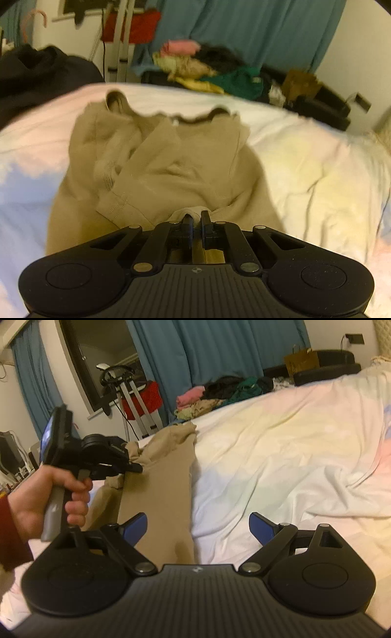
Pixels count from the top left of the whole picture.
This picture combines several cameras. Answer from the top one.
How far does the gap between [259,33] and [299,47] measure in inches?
17.72

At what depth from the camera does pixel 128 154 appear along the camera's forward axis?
160 mm

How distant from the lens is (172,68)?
2.737 ft

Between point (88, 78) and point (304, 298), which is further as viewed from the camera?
point (88, 78)

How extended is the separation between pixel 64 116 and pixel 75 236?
181mm

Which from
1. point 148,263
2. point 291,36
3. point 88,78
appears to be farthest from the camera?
point 291,36

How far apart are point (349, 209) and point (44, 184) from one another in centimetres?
59.9

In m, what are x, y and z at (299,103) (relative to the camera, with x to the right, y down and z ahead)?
(0.593, -0.391, 0.891)

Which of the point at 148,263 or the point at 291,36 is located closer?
the point at 148,263

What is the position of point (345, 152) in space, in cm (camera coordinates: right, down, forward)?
(58.7, -7.1, 54.2)

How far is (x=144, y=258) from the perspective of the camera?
6.5cm

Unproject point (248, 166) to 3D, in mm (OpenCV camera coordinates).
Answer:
(64, -5, 219)

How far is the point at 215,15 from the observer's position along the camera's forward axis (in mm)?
915

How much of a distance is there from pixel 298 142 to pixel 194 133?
1.109ft

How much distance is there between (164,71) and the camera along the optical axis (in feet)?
2.703

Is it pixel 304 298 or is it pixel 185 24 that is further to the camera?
pixel 185 24

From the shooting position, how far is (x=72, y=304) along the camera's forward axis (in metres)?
0.035

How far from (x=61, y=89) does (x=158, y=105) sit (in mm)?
180

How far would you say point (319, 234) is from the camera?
10.13 inches

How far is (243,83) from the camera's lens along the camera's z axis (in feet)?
3.022

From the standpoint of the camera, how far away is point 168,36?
0.893 meters

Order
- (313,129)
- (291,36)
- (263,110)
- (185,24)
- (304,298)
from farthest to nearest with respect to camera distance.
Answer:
(291,36) → (185,24) → (313,129) → (263,110) → (304,298)

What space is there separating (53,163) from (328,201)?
49.1 centimetres
